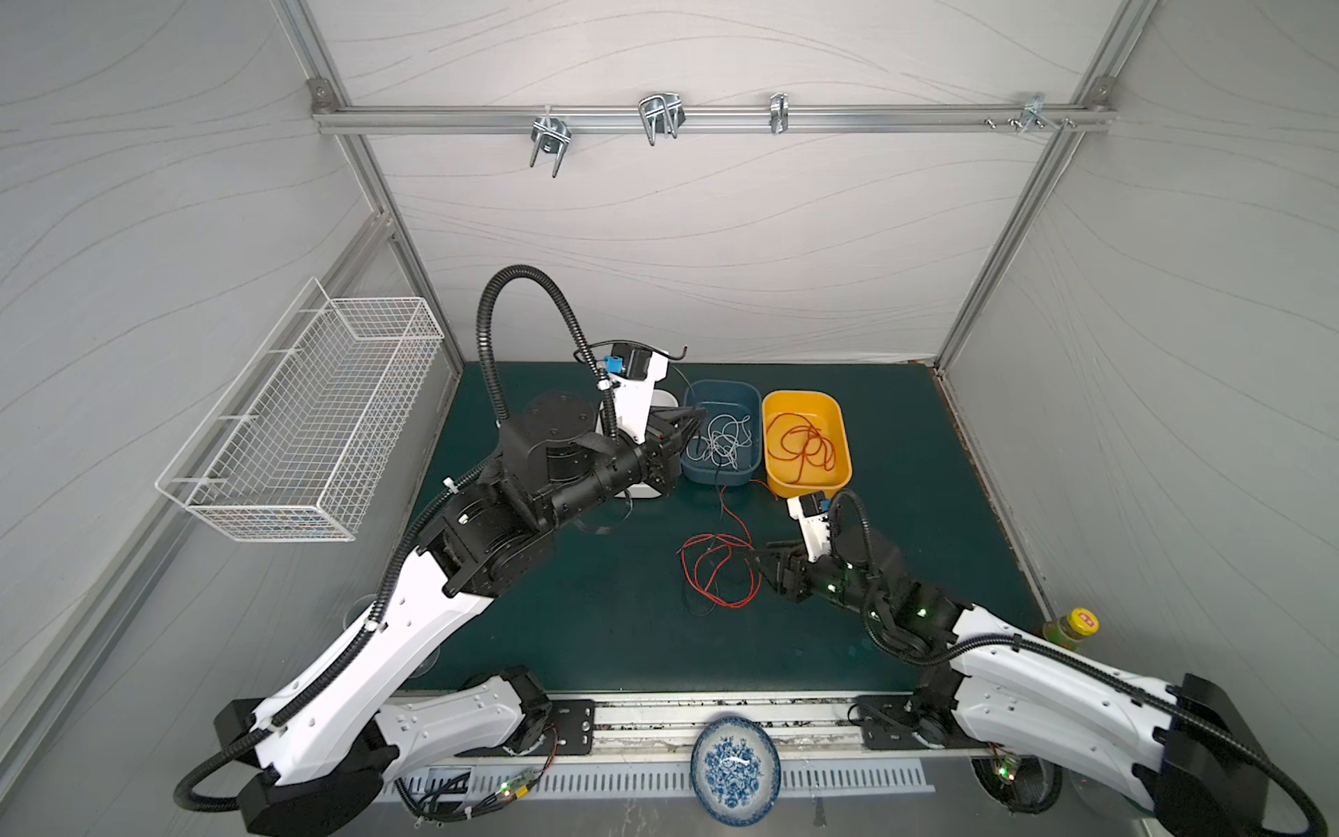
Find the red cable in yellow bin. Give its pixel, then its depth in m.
(790, 435), 1.097 m
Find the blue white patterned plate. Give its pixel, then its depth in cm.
(736, 772), 70.9 cm
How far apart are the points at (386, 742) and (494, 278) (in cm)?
43.4
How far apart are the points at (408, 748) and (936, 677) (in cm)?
63.2
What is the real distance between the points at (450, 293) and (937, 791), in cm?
122.4
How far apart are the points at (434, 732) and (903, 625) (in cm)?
53.2
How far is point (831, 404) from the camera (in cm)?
108.3
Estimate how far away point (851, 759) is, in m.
0.734
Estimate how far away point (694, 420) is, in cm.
56.3
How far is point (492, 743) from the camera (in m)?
0.613
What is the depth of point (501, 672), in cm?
65.9
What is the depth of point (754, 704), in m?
0.777
